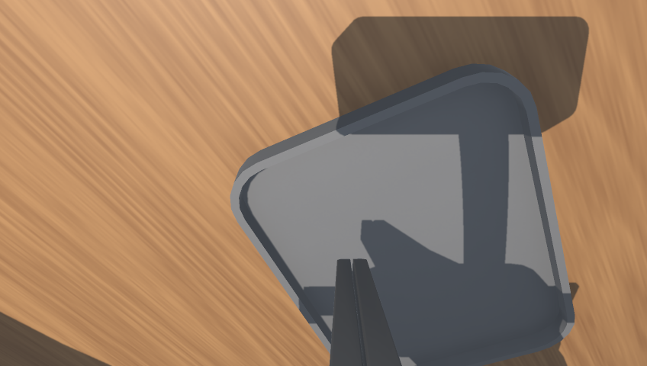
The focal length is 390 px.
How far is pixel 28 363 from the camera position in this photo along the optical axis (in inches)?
8.24

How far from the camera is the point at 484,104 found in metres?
0.132

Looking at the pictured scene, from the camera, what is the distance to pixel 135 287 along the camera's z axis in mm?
180

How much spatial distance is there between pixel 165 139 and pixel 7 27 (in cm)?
5.6

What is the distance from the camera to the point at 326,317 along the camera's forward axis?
0.609 ft

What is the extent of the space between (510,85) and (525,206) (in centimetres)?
5.4

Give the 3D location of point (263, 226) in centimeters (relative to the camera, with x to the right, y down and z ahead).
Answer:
(-2.4, 1.7, 15.8)

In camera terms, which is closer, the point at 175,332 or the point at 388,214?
the point at 388,214

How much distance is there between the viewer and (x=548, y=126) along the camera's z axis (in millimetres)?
139

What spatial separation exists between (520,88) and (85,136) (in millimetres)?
148

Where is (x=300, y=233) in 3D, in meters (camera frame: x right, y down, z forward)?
(-0.009, 0.021, 0.160)

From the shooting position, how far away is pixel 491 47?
4.92 inches

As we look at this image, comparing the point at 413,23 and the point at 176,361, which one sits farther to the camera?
the point at 176,361

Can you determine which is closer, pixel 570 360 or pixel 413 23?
pixel 413 23

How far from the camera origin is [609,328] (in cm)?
19.3

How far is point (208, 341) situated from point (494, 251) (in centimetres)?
14.4

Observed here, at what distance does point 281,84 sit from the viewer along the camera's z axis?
13.1 centimetres

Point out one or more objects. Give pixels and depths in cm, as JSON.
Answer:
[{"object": "tray", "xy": [421, 218], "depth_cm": 15.6}]
